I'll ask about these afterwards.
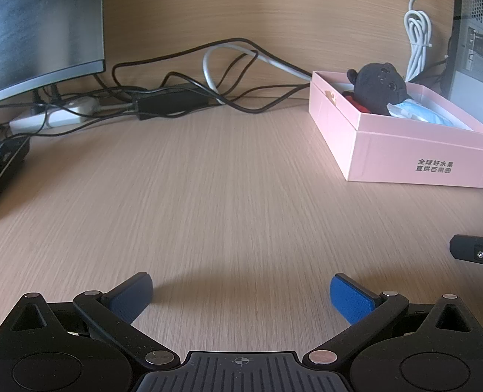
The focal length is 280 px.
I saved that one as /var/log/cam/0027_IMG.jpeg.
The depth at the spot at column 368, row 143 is 225 mm.
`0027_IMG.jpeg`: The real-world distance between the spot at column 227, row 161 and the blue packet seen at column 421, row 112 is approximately 216 mm.
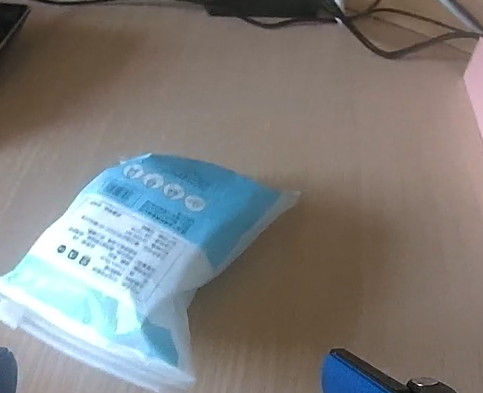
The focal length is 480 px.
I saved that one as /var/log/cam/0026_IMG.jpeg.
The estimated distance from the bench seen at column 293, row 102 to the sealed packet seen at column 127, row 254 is 206 mm.
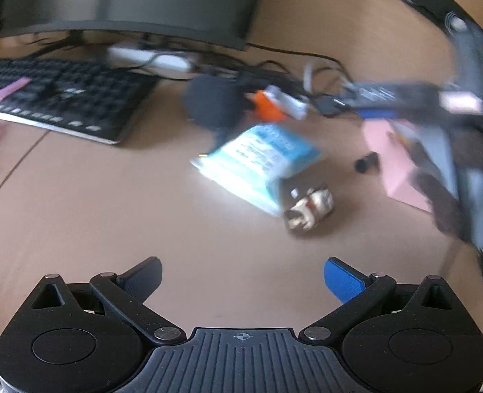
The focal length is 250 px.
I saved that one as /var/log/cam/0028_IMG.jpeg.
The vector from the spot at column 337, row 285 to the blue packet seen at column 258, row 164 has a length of 156 mm.
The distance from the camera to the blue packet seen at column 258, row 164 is 249 mm.
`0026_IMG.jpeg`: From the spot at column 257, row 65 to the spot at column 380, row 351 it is 235 mm.
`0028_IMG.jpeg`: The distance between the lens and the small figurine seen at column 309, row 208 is 247 mm.
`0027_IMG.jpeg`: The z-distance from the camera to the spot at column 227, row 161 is 274 mm.
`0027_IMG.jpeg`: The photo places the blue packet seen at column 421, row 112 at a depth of 242 mm.
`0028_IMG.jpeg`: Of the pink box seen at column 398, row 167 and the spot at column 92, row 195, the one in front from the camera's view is the spot at column 92, row 195.
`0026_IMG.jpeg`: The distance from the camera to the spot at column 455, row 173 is 331 mm.
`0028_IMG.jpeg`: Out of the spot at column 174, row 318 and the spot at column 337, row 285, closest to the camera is the spot at column 337, row 285.
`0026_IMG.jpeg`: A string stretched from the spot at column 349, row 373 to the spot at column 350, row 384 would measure 3 mm.
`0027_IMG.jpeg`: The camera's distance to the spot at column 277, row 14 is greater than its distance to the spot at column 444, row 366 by 327 mm.
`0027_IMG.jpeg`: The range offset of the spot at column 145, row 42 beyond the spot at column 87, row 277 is 235 mm.
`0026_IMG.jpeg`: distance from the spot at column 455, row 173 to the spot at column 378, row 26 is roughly 206 mm
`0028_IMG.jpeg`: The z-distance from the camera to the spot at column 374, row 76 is 457 mm.
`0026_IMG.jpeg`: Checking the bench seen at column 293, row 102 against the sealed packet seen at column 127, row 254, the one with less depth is the sealed packet.
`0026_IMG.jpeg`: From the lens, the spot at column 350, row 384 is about 119 mm away.
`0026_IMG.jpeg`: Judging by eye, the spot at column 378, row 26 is 465 mm from the camera.
